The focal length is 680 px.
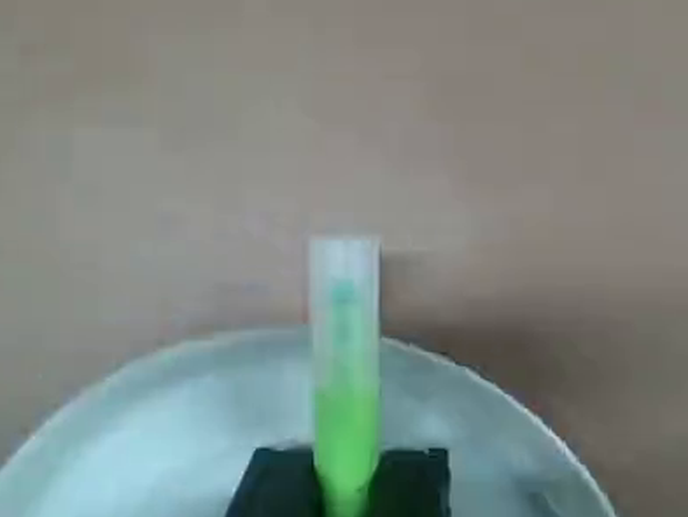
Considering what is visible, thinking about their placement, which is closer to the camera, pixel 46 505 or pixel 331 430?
pixel 331 430

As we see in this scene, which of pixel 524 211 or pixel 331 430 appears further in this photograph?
pixel 524 211

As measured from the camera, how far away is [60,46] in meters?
0.202

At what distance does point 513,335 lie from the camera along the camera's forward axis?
19.2cm

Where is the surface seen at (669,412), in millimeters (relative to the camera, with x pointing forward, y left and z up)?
(188, -94, -45)

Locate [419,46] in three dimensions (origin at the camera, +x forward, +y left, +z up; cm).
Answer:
(19.9, -2.2, 6.2)

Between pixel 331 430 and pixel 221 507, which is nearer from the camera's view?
pixel 331 430

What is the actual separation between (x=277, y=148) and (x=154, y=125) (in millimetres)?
36

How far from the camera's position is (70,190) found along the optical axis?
0.199 metres

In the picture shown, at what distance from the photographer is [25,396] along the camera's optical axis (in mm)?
195

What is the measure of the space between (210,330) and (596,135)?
0.125m

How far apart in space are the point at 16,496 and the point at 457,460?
4.54 inches

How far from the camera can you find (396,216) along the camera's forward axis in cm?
19.5

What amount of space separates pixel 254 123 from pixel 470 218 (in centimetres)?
6.8

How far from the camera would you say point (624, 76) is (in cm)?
19.7

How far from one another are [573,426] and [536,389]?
15 mm

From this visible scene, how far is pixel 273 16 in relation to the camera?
20.1cm

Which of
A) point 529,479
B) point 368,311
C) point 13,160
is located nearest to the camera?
point 368,311

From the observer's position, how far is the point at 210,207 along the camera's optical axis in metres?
0.197

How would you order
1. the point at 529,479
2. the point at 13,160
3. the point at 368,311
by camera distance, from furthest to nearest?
the point at 13,160
the point at 529,479
the point at 368,311

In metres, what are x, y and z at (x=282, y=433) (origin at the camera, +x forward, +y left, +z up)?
(0.186, 0.017, -0.048)

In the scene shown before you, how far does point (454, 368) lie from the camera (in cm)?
17.3

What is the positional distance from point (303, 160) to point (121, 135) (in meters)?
0.053
